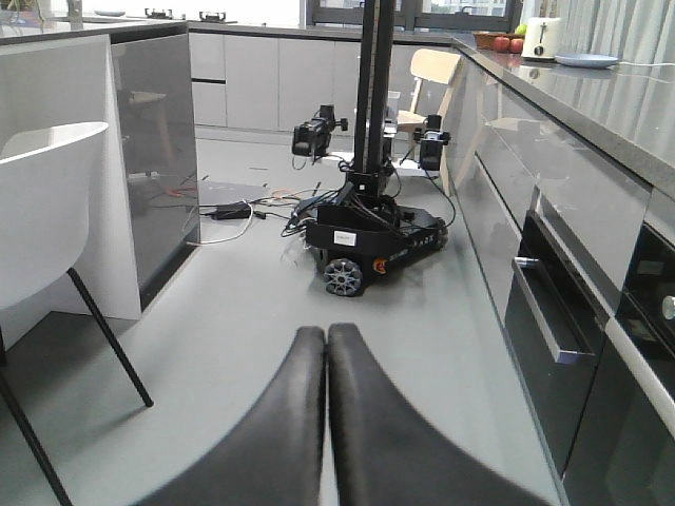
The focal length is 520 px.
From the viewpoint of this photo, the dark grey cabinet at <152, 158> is 1.77 m away.
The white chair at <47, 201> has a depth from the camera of 0.96 m.
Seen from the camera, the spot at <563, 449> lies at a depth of 1.10 m.
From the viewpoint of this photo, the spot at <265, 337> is 1.71 m away.
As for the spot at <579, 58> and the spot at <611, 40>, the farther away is the spot at <611, 40>.
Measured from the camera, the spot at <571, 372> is 1.07 m away.
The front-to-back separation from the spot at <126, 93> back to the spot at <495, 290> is 0.25 m.
